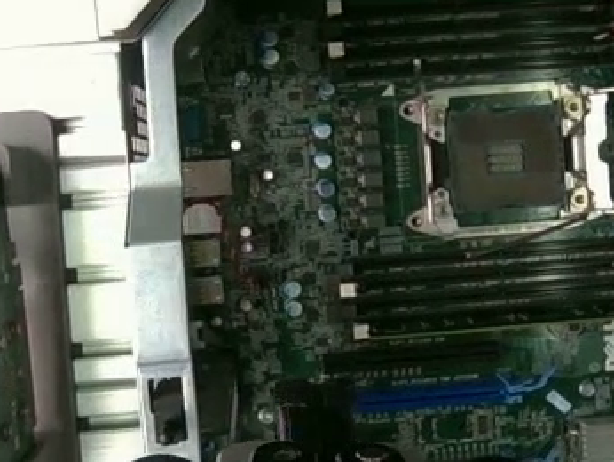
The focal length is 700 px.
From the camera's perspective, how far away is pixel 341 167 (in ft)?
1.152

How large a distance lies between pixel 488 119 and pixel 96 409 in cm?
25.4

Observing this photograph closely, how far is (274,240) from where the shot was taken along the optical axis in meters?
0.341

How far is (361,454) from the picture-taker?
4.56 inches

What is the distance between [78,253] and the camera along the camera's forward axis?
36.6 cm

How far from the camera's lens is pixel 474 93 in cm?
35.3

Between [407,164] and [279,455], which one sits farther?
[407,164]

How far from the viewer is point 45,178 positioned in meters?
0.357

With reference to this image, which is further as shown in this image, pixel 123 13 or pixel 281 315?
pixel 281 315

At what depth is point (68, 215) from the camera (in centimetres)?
36.5

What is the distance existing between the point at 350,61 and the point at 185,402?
20.1cm

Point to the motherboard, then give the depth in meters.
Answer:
(524, 290), 0.361 meters

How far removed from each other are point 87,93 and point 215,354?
0.496 feet

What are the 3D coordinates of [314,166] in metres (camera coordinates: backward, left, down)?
(-0.349, -0.004, -0.033)

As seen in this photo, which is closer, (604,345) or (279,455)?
(279,455)

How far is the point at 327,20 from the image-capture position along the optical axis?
33.8 cm

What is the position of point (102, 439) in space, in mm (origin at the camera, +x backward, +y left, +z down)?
(-374, 110, 111)
